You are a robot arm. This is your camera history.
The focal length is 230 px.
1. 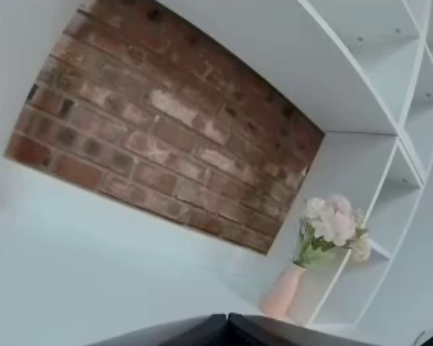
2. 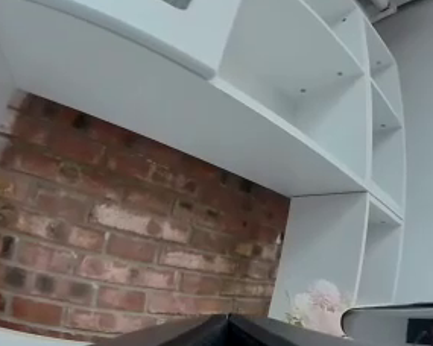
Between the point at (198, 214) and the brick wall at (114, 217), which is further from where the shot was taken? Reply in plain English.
Between the point at (198, 214) and the brick wall at (114, 217), the one that lies farther from the camera is the point at (198, 214).

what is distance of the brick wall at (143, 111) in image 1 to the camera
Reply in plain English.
Judging by eye, the brick wall at (143, 111) in image 1 is 532 mm from the camera.

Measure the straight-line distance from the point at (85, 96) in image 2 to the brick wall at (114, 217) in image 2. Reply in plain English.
distance from the point at (85, 96) in image 2 to the brick wall at (114, 217) in image 2 is roughly 257 mm

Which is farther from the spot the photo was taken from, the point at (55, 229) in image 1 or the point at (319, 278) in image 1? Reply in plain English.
From the camera's viewpoint, the farther of the point at (55, 229) in image 1 and the point at (319, 278) in image 1 is the point at (319, 278) in image 1.

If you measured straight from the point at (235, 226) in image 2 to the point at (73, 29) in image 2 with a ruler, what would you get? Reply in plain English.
In the real scene, the point at (235, 226) in image 2 and the point at (73, 29) in image 2 are separated by 563 mm, point to point.

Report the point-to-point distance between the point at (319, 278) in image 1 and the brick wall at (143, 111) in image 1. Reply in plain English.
A string stretched from the point at (319, 278) in image 1 to the brick wall at (143, 111) in image 1 would measure 572 mm.

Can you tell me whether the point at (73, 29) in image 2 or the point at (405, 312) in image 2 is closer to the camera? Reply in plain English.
Of the point at (73, 29) in image 2 and the point at (405, 312) in image 2, the camera is closer to the point at (405, 312) in image 2.

